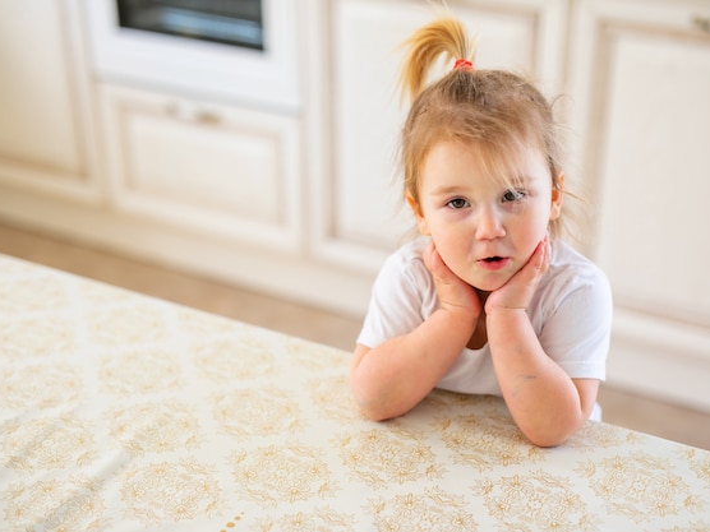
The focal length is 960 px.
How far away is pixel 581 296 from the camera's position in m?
1.00

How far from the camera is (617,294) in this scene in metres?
2.01

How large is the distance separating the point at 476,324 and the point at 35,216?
2.12 metres

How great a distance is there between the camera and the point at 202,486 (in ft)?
2.94

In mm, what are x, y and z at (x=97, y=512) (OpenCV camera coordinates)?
(-232, 222, 867)

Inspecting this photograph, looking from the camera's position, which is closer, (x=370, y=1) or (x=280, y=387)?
(x=280, y=387)

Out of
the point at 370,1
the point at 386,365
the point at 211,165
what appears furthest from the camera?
the point at 211,165

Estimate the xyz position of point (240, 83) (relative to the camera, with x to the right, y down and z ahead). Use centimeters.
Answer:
(-27, -43, 226)

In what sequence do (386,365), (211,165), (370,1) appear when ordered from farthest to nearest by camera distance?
(211,165)
(370,1)
(386,365)

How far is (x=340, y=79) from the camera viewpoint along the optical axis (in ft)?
7.08

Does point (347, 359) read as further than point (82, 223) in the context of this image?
No

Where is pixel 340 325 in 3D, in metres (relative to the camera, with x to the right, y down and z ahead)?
(-0.04, 0.15, 2.37)

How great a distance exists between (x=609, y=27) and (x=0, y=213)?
1.93 meters

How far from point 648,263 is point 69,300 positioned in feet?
3.97

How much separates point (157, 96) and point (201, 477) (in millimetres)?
1643

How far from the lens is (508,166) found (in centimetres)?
90

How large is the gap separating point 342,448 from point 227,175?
154 cm

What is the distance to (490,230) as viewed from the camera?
0.90 metres

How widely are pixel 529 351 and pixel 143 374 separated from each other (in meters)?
0.43

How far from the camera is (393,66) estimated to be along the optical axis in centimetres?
207

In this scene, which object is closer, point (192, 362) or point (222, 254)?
point (192, 362)

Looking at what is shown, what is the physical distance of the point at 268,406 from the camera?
1.02 metres

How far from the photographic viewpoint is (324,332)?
7.70ft
